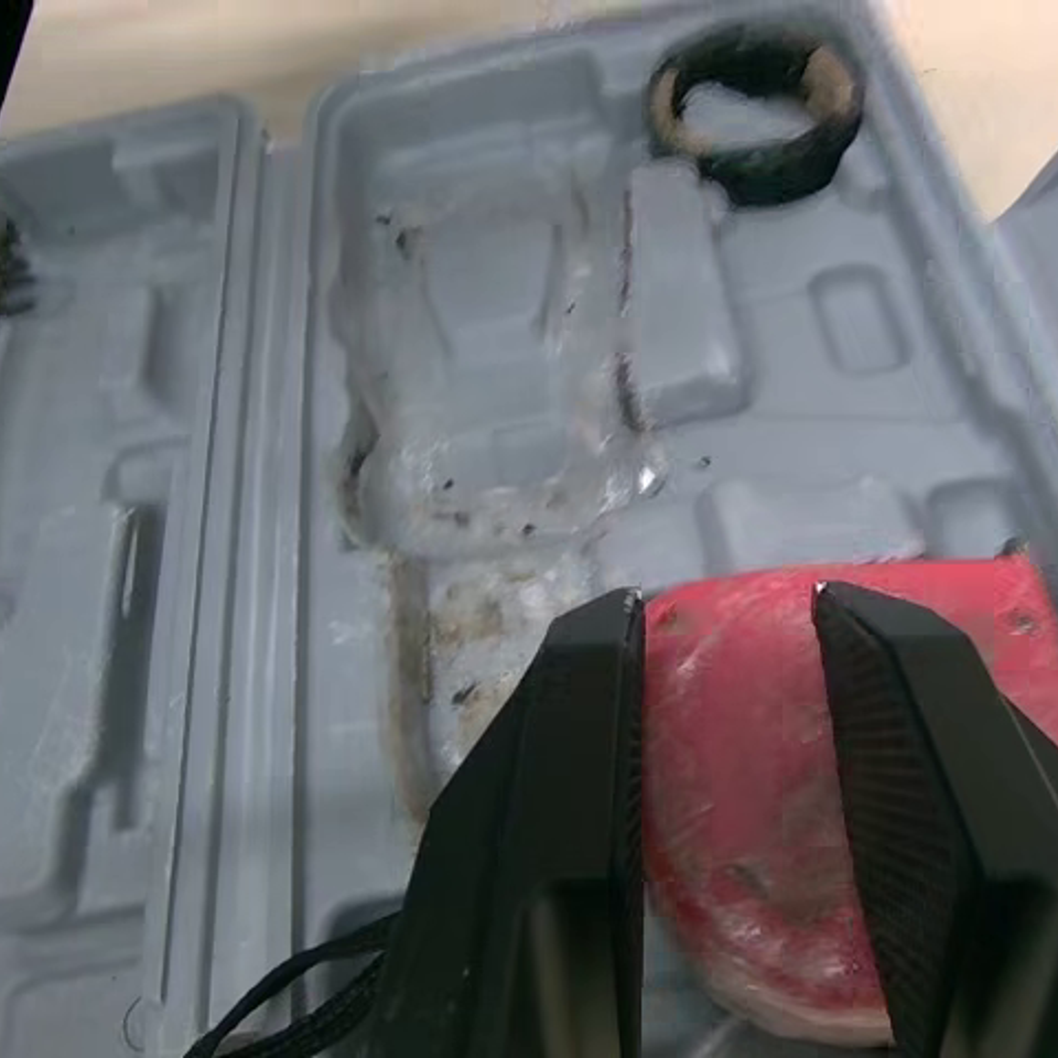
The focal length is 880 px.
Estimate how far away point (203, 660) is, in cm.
12.7
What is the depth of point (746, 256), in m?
0.163
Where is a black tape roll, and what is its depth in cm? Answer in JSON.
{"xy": [838, 111], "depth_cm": 17.3}
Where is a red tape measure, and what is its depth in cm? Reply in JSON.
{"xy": [748, 763], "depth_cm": 9.7}
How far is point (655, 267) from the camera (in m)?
0.158
